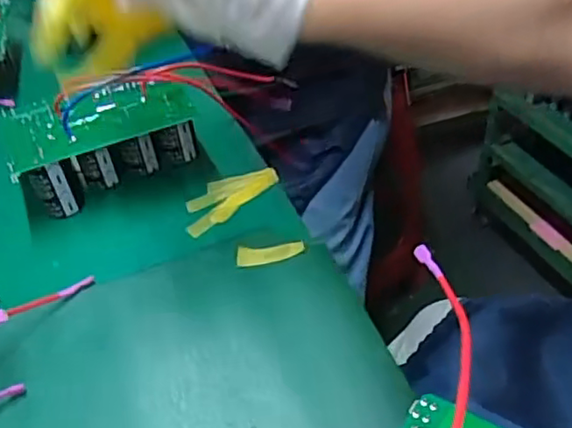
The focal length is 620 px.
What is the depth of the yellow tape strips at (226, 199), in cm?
51.4
